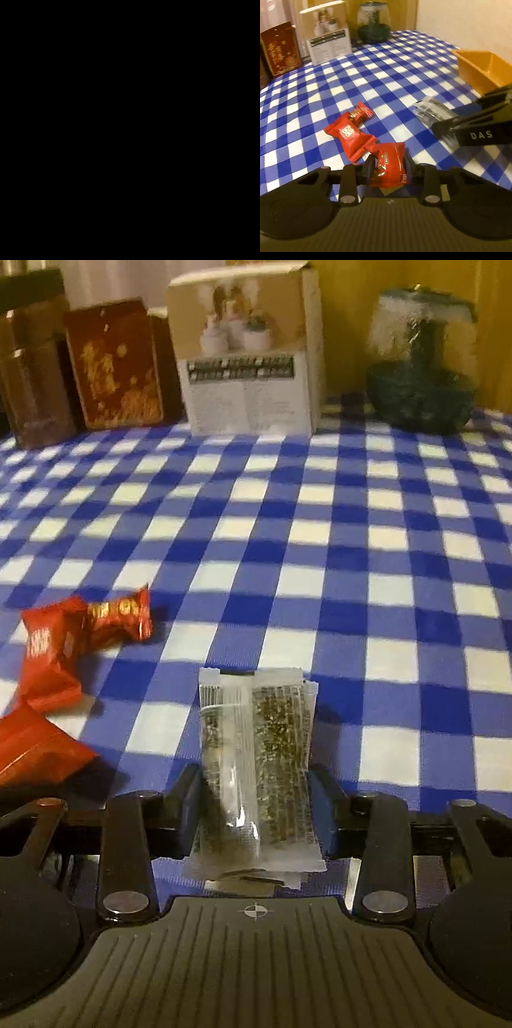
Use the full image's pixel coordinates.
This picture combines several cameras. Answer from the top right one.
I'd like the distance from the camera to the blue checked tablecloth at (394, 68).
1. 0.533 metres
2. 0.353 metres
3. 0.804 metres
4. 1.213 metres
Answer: 2
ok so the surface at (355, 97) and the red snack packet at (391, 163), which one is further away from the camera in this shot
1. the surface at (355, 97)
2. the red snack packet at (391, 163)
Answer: 1
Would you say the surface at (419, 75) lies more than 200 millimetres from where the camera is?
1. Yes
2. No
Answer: 1
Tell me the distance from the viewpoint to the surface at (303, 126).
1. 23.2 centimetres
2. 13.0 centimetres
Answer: 1
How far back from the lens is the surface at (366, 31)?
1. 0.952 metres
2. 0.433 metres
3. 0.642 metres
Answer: 2
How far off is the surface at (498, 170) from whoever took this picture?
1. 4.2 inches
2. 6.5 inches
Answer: 2
